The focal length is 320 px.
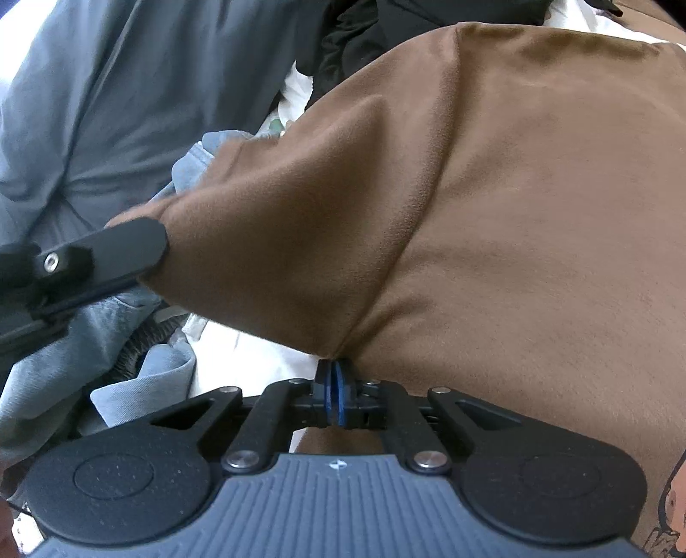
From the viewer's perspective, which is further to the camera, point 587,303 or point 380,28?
point 380,28

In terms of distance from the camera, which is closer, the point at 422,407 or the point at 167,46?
the point at 422,407

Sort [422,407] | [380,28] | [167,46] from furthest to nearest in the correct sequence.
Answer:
[167,46] → [380,28] → [422,407]

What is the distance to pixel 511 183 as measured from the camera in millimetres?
133

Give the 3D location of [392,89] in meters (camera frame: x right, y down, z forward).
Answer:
(0.031, -0.119, 0.155)

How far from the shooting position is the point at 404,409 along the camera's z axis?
0.081 metres

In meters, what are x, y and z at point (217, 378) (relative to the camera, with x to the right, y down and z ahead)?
(-0.089, 0.059, 0.227)

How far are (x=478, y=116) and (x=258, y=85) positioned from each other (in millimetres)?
251

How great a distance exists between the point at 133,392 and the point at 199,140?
0.263m

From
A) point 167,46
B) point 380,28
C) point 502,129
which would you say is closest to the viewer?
point 502,129

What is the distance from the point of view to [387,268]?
0.141 m

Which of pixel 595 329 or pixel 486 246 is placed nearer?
pixel 595 329

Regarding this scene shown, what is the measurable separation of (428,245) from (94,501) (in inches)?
5.67

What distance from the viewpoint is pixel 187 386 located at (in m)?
0.224

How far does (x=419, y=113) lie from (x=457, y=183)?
0.045 metres

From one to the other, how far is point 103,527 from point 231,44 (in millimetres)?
378

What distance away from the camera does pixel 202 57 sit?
0.820ft

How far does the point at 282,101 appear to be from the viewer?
307 millimetres

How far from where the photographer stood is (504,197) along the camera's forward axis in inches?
5.24

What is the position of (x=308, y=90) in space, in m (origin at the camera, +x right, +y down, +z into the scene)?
(-0.029, -0.208, 0.276)

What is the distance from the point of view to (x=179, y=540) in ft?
0.114

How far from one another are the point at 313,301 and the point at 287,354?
68 mm

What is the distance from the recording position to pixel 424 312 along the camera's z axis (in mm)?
132
